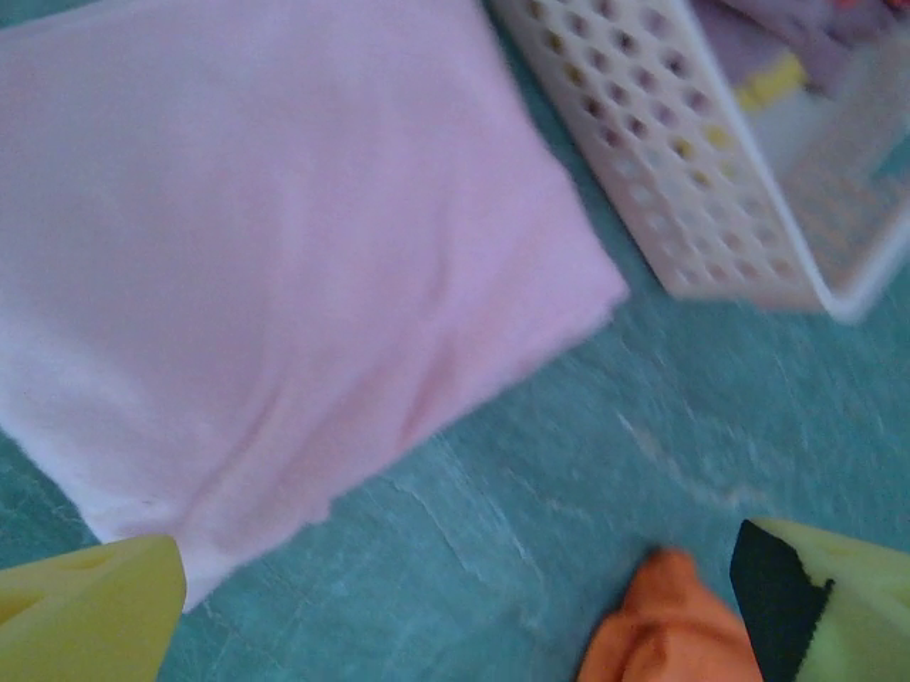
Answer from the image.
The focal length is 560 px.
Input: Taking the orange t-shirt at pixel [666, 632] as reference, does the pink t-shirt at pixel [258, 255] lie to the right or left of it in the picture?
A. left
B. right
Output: A
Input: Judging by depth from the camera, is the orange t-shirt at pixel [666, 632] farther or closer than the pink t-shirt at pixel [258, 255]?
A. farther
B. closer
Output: A
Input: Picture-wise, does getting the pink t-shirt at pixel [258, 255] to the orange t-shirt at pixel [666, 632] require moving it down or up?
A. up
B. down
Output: B
